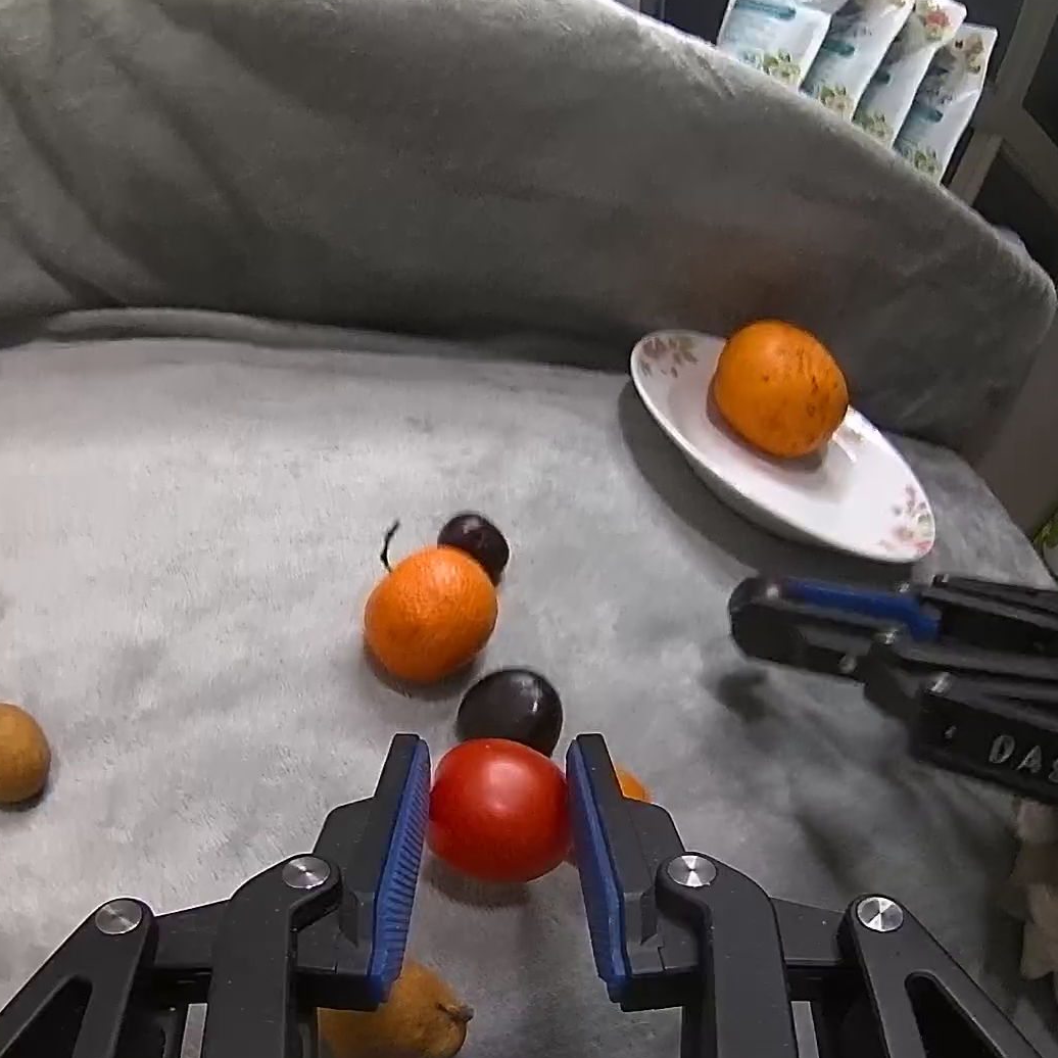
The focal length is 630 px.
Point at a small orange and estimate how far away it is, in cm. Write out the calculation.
Position in the image: (434, 610)
Edge pixels: (380, 664), (480, 565)
Size in the image = √((480 − 380)² + (664 − 565)²) = 141 px
Real size ≈ 3.7 cm
Distance = focal length × real size ÷ size in the image = 630 × 3.7 ÷ 141 = 16.5 cm
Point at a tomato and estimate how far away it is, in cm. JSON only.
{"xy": [496, 795], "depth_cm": 12.0}
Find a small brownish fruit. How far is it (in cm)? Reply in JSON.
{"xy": [2, 753], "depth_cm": 11.1}
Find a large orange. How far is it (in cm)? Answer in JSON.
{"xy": [779, 393], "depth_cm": 27.6}
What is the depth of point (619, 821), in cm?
9.3
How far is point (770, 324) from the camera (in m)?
0.291
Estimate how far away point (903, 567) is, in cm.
28.3
